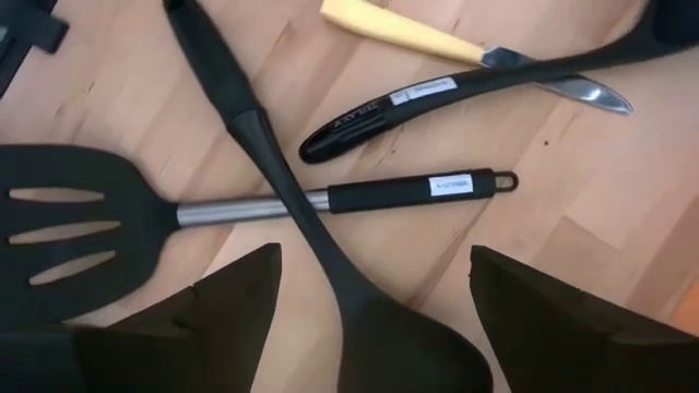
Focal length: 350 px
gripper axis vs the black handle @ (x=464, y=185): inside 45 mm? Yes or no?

no

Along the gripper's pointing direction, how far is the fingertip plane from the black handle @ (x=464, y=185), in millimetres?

119 mm

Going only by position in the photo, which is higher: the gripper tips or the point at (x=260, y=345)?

the gripper tips

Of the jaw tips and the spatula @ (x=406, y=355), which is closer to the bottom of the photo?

the spatula @ (x=406, y=355)

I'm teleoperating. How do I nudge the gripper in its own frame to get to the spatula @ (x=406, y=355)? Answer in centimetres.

right: 2.7 cm, down: 11.3 cm, forward: 7.5 cm

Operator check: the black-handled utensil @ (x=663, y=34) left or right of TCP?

right

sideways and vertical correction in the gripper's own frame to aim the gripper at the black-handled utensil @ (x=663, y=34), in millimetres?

right: 186 mm, up: 75 mm

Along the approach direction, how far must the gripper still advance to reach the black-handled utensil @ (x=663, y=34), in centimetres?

14.3 cm

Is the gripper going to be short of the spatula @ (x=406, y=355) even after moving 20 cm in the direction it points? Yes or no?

no

